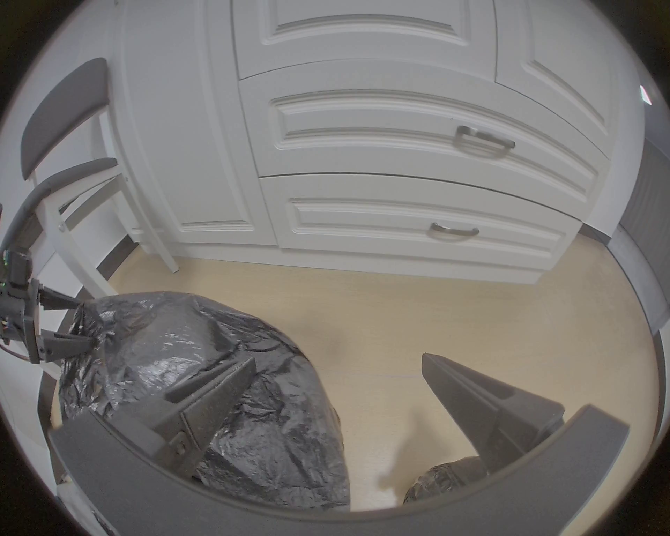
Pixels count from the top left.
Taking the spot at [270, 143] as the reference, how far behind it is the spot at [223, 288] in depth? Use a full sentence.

The extra depth of the spot at [223, 288] over the spot at [270, 143] is 0.202 m.

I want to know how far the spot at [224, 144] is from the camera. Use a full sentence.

The spot at [224, 144] lies at roughly 0.271 m from the camera.

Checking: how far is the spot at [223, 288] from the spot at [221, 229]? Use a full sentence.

The spot at [221, 229] lies at a distance from the spot at [223, 288] of about 0.165 m.

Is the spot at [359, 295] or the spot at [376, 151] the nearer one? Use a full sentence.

Measured from the camera, the closer of the spot at [359, 295] and the spot at [376, 151] is the spot at [376, 151].

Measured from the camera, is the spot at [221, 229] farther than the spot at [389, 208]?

yes

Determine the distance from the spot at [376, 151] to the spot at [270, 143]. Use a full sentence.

The segment joining the spot at [376, 151] and the spot at [270, 143] has a length of 0.182 m.

